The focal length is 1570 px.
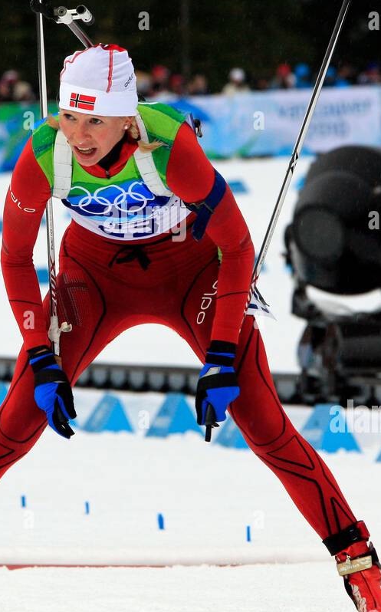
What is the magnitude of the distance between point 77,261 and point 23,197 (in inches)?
17.0

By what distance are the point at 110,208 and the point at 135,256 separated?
0.67 ft

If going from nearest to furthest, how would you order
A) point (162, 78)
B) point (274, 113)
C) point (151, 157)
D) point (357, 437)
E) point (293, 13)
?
point (151, 157)
point (357, 437)
point (274, 113)
point (162, 78)
point (293, 13)

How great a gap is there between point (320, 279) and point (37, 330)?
4.95 m

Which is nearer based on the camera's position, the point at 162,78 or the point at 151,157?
the point at 151,157

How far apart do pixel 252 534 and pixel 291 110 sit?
56.2 ft

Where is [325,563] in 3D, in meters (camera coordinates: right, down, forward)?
(0.53, 1.01, 6.24)

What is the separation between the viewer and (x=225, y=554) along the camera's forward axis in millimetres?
6346

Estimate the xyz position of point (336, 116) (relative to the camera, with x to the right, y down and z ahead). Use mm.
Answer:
(2099, -2735, 22590)

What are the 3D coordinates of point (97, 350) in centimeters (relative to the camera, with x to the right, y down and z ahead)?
(-30, 14, 502)

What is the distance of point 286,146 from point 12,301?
19.0 metres

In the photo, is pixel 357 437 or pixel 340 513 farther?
pixel 357 437

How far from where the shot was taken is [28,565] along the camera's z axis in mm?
6234

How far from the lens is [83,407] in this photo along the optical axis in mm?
10854

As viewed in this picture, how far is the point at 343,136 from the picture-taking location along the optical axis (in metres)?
22.6

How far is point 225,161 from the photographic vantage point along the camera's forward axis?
23469mm

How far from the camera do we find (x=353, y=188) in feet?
31.2

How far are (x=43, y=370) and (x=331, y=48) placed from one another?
1442 mm

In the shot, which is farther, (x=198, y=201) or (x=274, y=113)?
(x=274, y=113)

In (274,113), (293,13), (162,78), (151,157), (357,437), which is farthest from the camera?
(293,13)

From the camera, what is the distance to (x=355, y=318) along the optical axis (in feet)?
32.0

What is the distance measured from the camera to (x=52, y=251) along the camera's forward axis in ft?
16.9

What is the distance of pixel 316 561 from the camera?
6.29 metres
